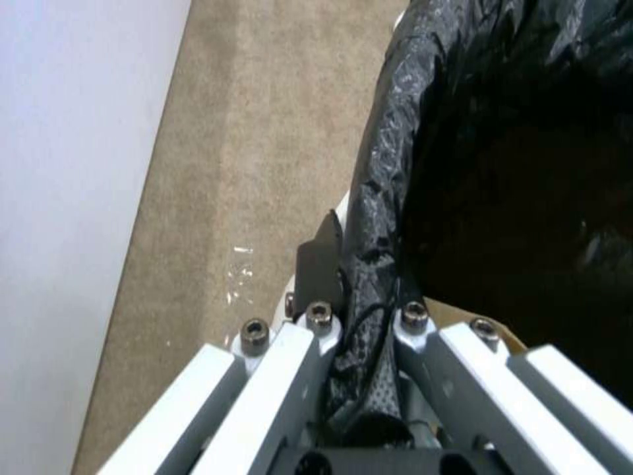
> depth of pixel <596, 74>
6.1 inches
> Compare the depth of pixel <224, 91> and pixel <14, 407>. Which is farther?
Pixel <224, 91>
> What distance separates pixel <84, 389> from pixel <109, 90>?
13.1 inches
> Guess how far pixel <16, 228> is from the lens.
12.8 inches
> Tell me the distance from the viewpoint to pixel <109, 90>.
19.4 inches
> Tell me the distance from the viewpoint to pixel <357, 105>.
31.5 inches
> Tell me the distance from the viewpoint to pixel <84, 389>.
17.0 inches
